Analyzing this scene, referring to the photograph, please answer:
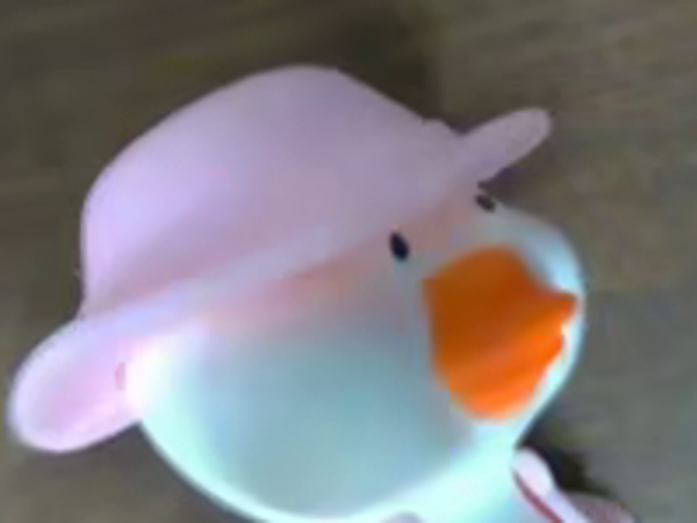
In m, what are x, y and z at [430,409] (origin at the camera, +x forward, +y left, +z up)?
(0.115, -0.009, -0.015)

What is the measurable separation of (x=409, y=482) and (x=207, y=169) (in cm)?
3.9

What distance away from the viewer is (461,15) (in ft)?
0.539

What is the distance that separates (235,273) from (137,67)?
2.42 inches

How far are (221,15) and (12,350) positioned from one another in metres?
0.055

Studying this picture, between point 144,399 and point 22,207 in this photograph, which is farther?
point 22,207

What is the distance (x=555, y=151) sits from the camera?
163 millimetres

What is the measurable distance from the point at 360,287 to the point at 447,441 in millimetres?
18

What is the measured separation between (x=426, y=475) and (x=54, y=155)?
7.9 cm

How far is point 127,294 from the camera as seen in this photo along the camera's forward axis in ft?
0.393

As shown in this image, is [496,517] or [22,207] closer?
[496,517]

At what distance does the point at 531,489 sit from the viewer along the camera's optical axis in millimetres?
129

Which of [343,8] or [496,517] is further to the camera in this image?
[343,8]

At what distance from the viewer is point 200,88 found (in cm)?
16.7

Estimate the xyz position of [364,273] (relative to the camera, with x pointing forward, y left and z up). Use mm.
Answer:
(114, -2, -1)

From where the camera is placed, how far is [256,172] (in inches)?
4.75

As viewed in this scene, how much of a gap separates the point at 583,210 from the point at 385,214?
2.24 inches

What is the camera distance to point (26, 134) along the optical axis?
16.8cm

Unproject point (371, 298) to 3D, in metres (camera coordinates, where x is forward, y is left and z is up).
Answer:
(0.114, -0.003, -0.004)

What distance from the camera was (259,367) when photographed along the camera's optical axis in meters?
0.115

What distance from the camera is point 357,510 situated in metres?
0.118
